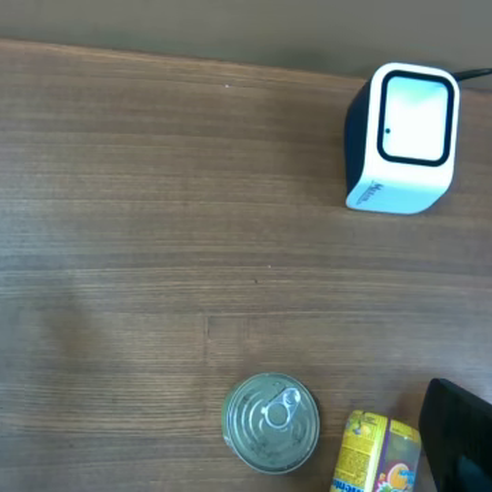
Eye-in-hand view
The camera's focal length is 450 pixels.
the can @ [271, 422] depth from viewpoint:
35.0 cm
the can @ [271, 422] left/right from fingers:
5.7 cm right
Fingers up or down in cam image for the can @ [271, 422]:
down
